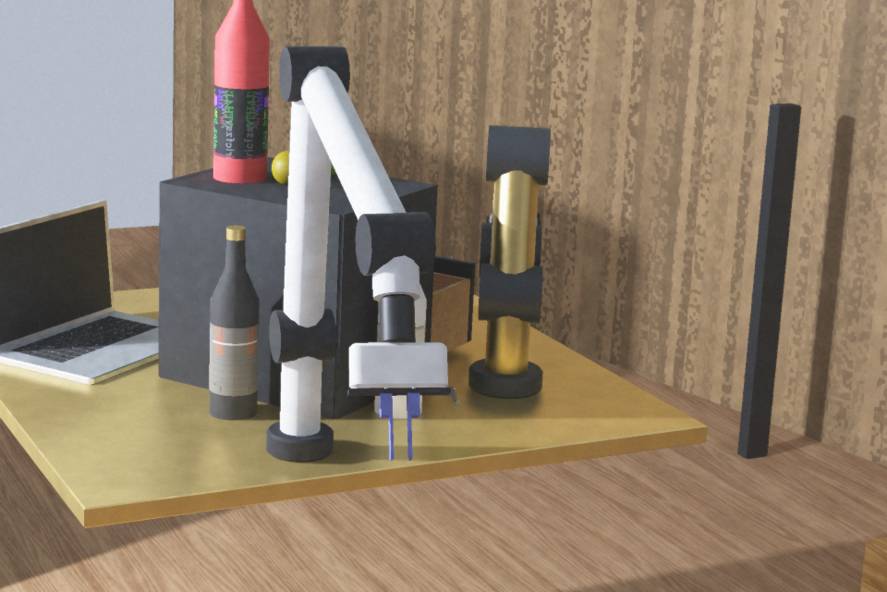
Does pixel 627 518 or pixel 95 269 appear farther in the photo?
pixel 627 518

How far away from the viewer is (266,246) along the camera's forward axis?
9.631ft

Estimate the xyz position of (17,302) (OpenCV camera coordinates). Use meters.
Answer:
(-0.732, 0.010, 3.197)

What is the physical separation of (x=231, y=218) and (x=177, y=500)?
0.541m

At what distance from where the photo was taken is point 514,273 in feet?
10.031

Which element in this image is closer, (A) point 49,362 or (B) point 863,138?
(A) point 49,362

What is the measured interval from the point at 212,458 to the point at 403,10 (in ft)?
13.906

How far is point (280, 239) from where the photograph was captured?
291.9 cm

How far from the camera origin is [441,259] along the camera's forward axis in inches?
130.85

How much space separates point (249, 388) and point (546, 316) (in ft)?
11.673

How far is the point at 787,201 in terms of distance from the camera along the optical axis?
5181mm

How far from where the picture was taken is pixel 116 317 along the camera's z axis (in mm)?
3384

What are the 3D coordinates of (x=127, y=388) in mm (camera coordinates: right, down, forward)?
(-518, 150, 3044)

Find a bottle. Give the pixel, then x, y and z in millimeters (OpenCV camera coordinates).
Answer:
[234,336], at (-324, 62, 2879)

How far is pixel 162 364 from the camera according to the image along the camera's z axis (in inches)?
121.84

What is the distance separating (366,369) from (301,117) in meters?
0.483

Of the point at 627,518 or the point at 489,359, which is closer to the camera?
the point at 489,359

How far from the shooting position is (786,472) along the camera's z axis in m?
5.276
